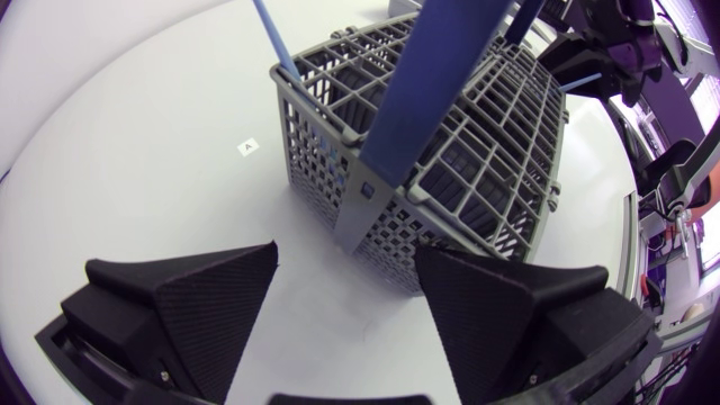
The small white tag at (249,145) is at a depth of 8.9 inches.
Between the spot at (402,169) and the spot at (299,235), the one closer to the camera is the spot at (402,169).
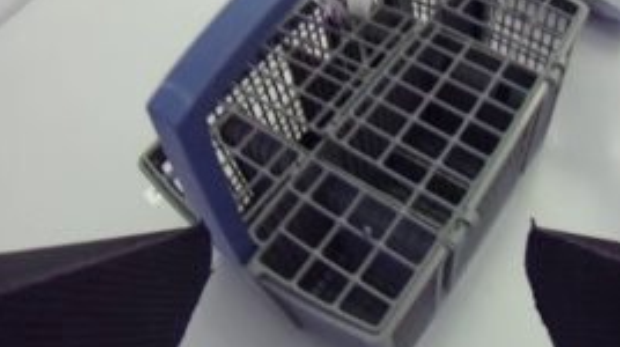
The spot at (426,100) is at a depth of 9.4 inches.
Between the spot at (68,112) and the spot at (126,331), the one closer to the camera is the spot at (126,331).
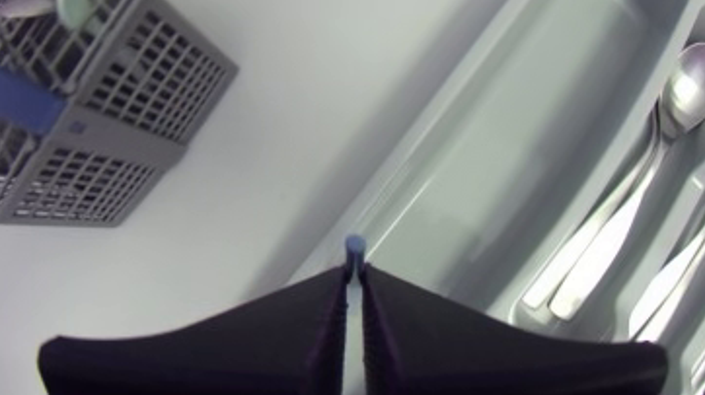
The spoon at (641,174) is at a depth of 8.9 inches.
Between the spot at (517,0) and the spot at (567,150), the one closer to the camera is the spot at (517,0).
